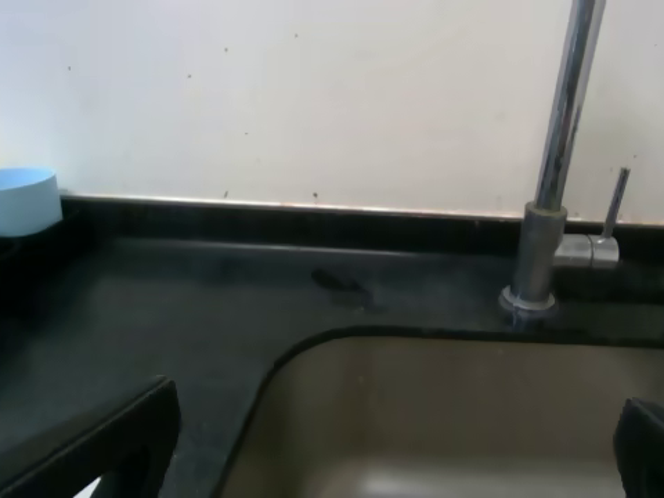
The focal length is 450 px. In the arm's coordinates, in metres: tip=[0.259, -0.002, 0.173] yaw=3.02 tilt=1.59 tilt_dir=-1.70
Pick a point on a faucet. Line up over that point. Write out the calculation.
Faucet: at (548, 249)
Going straight down, the gripper lands: below the image
Offset right in the image ≈ 0.130 m
Offset up in the image ≈ 0.290 m
Image right, in the arm's axes = (cos(yaw), sin(yaw)) = (cos(3.02), sin(3.02)) = (-0.993, 0.121)
Image up, in the arm's axes = (-sin(yaw), cos(yaw)) = (-0.121, -0.993)
Move = offset right × image right + offset up × image up = 0.130 × (-0.993, 0.121) + 0.290 × (-0.121, -0.993) = (-0.164, -0.272) m
Target = tip + move = (0.259, -0.002) + (-0.164, -0.272) = (0.095, -0.274) m
Length of the move = √((-0.164)² + (-0.272)²) = 0.318 m
Lined up before moving (within 0.02 m)? 0.318 ≥ 0.02, so no
